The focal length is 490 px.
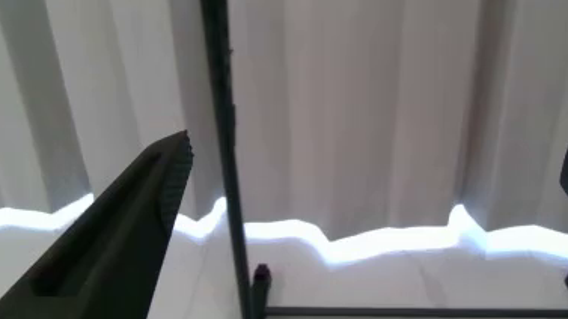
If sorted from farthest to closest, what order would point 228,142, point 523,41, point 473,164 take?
point 473,164
point 523,41
point 228,142

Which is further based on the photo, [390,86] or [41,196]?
[41,196]

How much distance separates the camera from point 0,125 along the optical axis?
1270mm

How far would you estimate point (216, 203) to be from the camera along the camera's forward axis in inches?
51.66

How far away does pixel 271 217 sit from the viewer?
4.122 feet

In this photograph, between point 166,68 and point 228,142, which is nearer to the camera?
point 228,142

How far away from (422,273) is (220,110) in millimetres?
660

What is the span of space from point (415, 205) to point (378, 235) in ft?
0.400

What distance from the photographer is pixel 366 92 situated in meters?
1.076

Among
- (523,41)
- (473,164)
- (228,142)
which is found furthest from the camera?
(473,164)

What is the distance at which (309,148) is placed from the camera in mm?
1166

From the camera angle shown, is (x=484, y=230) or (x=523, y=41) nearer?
(x=523, y=41)

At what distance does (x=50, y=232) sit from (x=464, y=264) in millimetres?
1001

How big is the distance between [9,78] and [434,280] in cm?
107.5

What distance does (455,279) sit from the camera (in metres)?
1.073

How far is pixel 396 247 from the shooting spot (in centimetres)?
116.9

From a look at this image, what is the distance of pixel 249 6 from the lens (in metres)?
1.020

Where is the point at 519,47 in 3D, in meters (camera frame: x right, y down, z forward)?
(0.490, -0.234, 0.969)

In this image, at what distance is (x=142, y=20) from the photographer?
104.8 cm

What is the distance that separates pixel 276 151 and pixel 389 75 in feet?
1.050

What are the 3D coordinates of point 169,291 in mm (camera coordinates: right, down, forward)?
(-241, 285, 1086)

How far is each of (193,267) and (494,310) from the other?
667 mm

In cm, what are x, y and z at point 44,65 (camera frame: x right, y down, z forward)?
(-55.1, -21.9, 120.3)
